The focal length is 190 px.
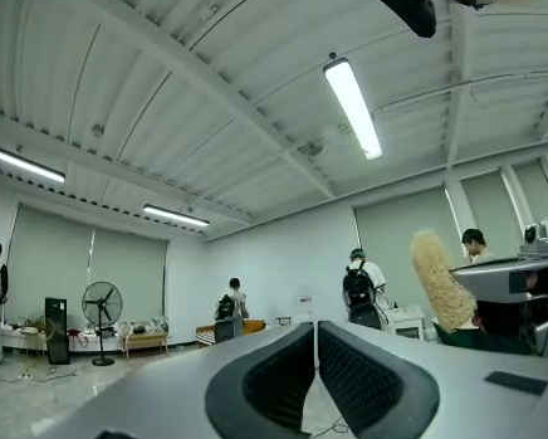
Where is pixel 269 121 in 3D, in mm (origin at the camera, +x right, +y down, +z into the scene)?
(-67, -983, 1809)

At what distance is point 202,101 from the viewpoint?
1580mm

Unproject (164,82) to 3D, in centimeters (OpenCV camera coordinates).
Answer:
(-96.9, -115.0, 135.3)

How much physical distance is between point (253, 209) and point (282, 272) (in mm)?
1358

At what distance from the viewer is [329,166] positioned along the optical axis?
8.162 ft

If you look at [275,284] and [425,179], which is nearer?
[425,179]

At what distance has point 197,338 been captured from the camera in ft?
11.459

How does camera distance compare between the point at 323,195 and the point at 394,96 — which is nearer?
the point at 394,96

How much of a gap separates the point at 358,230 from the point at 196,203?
8.956 feet

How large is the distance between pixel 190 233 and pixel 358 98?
4847 millimetres

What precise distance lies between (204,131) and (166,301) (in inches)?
149.81

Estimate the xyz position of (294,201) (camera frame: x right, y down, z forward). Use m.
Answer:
(0.371, -0.324, 3.420)

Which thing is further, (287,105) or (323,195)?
(323,195)

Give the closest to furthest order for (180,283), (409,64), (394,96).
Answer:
1. (409,64)
2. (394,96)
3. (180,283)

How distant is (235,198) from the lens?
336.3 cm

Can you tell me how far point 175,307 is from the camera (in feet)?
13.181

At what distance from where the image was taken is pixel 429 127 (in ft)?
5.333

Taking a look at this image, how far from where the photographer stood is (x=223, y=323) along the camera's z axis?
2.378m

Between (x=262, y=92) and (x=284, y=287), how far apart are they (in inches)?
117.91

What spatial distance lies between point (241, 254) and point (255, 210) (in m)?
1.093

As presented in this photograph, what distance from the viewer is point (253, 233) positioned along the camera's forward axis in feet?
13.804

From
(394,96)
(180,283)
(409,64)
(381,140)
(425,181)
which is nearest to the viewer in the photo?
(409,64)

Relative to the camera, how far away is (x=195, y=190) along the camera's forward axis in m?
3.065
